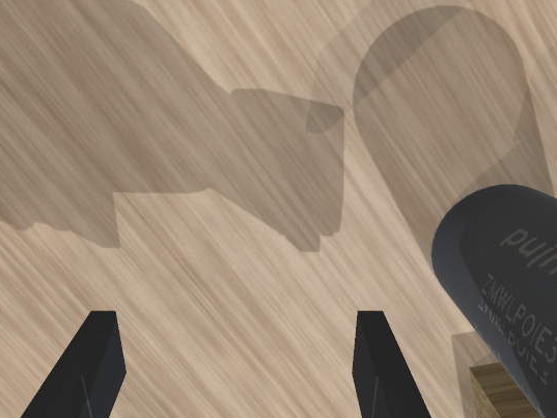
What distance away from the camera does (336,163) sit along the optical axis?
17.0cm

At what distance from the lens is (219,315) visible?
0.622 ft

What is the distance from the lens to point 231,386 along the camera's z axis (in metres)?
0.200

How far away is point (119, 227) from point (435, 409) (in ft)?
0.529

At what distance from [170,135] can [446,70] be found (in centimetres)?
10.7

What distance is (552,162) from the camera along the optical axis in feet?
0.553

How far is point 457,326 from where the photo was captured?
7.47 inches

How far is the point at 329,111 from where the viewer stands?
164 millimetres

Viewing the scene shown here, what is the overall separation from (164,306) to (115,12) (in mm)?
120

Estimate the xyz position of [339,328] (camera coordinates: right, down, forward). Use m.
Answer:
(0.026, 0.051, 0.191)

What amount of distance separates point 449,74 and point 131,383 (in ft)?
0.620

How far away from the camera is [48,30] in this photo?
0.511 ft

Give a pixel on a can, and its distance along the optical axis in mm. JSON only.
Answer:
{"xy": [551, 310], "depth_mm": 104}

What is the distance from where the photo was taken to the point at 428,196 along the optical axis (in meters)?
0.173

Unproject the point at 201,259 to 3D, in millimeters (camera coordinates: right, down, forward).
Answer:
(-32, 21, 182)
